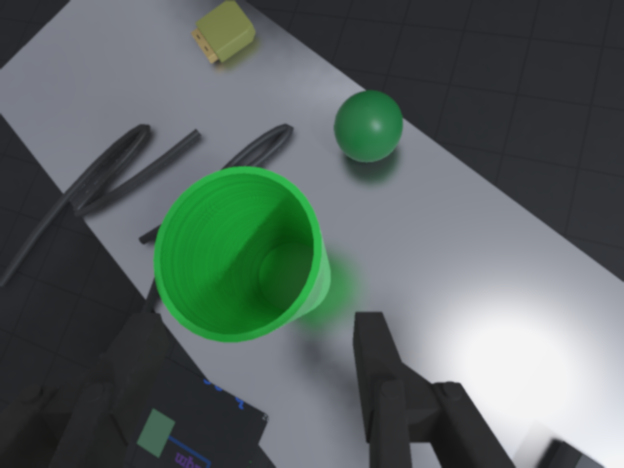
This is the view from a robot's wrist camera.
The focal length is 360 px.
[INFO] the plug at (223, 31) vs the ball at (368, 126) closest: the ball
[INFO] range to the spot at (125, 212): 27 cm
[INFO] the cup at (240, 255) z-depth: 21 cm
[INFO] the spot at (266, 215) distance from lens: 20 cm
[INFO] the spot at (421, 227) depth (from camera): 23 cm
[INFO] the spot at (12, 104) depth (from camera): 32 cm
